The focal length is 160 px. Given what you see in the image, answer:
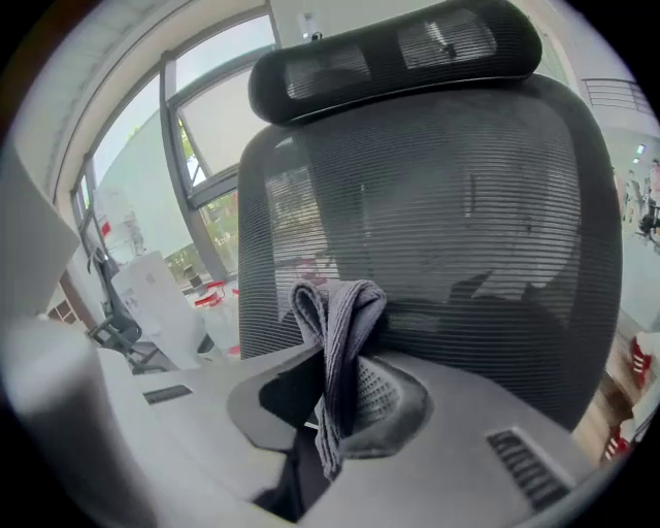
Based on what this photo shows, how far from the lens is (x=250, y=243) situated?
21.2 cm

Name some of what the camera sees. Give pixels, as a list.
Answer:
- folded grey cloth (332, 352)

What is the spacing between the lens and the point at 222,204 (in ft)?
3.17

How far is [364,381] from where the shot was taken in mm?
83

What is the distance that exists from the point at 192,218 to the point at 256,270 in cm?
121.9

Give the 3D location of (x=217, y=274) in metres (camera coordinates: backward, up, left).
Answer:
(-1.107, -0.068, 0.957)

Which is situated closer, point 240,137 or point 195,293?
point 240,137

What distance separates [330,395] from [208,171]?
4.928ft

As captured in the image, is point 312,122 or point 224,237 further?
point 224,237

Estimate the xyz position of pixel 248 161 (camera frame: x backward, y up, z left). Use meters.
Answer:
(-0.226, 0.187, 0.153)

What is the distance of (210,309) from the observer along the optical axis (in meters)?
0.69

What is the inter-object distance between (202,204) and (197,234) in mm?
226

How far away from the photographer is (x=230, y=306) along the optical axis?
717mm

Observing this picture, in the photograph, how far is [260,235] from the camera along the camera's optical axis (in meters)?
0.21

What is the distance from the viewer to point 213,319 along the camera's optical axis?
0.71 m

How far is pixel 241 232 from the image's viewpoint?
0.22 meters

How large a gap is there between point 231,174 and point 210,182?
167 millimetres
